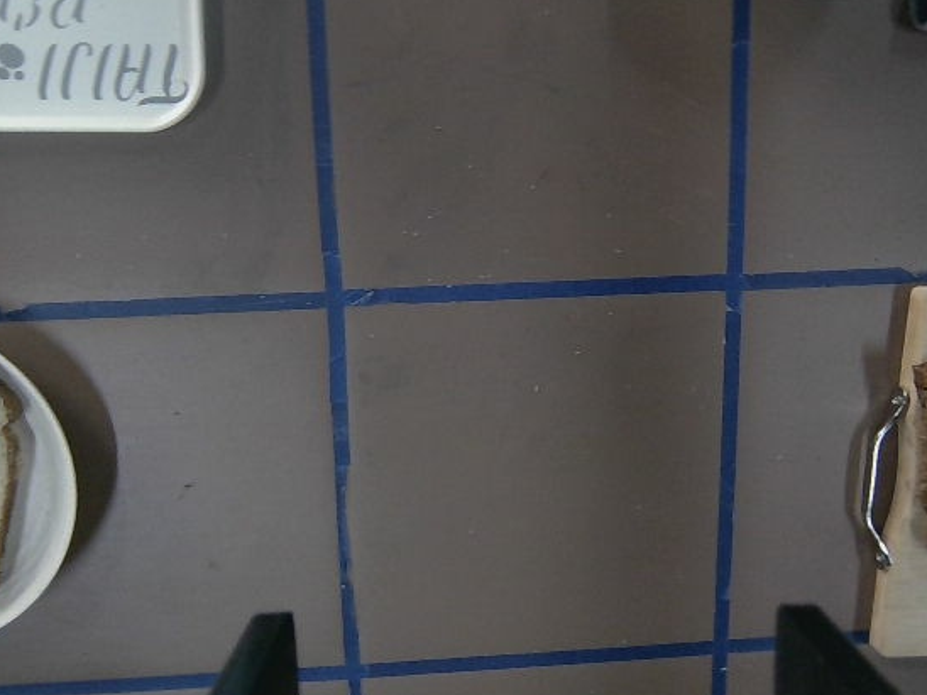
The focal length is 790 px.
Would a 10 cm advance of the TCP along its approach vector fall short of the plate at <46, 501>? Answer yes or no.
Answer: Yes
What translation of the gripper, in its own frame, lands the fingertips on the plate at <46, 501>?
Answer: Left 26.6 cm, down 7.1 cm and forward 30.0 cm
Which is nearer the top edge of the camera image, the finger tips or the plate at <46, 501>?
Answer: The plate at <46, 501>
